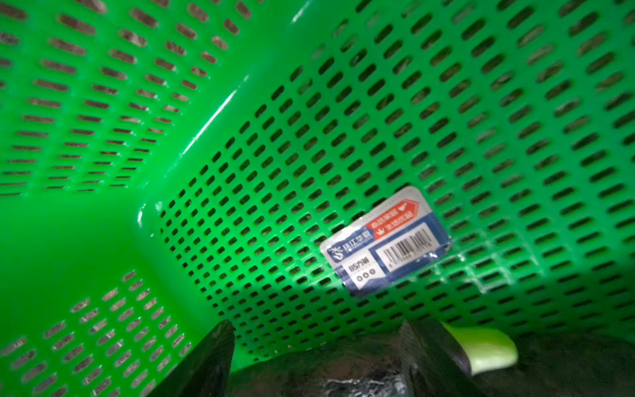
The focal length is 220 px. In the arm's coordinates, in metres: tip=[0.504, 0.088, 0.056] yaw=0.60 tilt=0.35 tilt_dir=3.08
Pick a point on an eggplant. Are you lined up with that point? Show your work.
Eggplant: at (344, 375)
Going straight down, the gripper lands at: (331, 288)
Offset right in the picture ≈ 0.012 m
Offset up in the picture ≈ -0.026 m
Picture right, in the arm's axes = (cos(yaw), sin(yaw)) = (cos(0.60), sin(0.60)) = (0.825, 0.565)
Picture up, in the arm's axes = (-sin(yaw), cos(yaw)) = (-0.565, 0.825)
Move = offset right × picture right + offset up × picture up = 0.012 × (0.825, 0.565) + (-0.026) × (-0.565, 0.825) = (0.025, -0.015) m
Goal = tip + move = (0.504, 0.088) + (0.025, -0.015) = (0.529, 0.073) m
Length of the move = √(0.025² + (-0.015)²) = 0.029 m
Lined up (within 0.02 m)? 0.029 ≥ 0.02, so no
